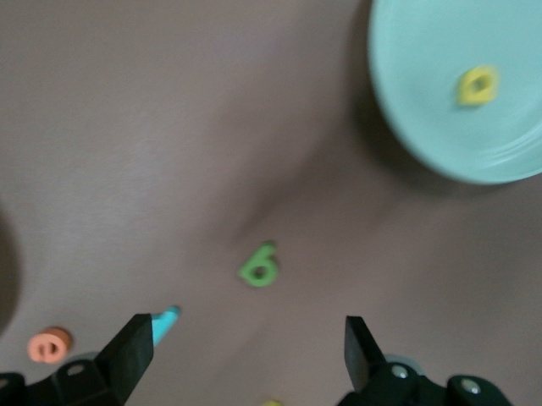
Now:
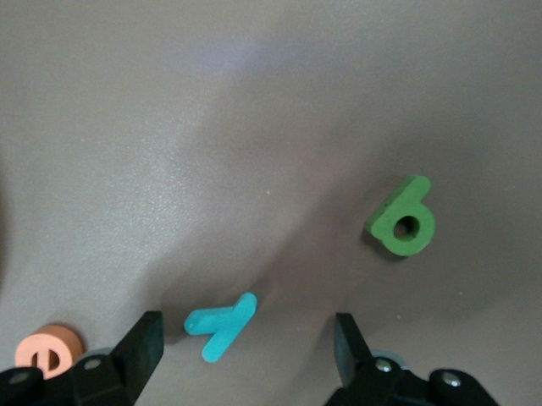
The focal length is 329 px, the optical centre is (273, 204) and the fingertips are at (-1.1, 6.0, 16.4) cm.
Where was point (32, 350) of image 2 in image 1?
[41, 343]
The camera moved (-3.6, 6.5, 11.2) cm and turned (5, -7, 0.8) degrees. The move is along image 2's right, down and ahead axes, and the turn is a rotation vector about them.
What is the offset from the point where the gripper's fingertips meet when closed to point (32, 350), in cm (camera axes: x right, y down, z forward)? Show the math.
Same point in image 1: (41, 343)
Lens distortion: small
Corrected for the turn = (41, 343) rotated by (-5, 7, -0.8) degrees = (91, 369)
Shift in x = 91 - 32 = 59 px
Pixels from centre = 91 - 273 = -182 px
Depth = (focal length * move right - pixels from centre * move ahead) / shift = (329 * (-3.6) - (-182) * 11.2) / 59 = (-1184.4 - (-2038.4)) / 59 = 854 / 59 = 14.5 cm
Right of the camera: about -10.7 cm
Down from the camera: about 6.6 cm
Offset = (right, down, depth) - fingertips = (-10.7, 6.6, 14.5) - (-1.1, 6.0, 16.4) = (-9.6, 0.6, -1.9) cm
Would the fingertips close on that exact spot? no
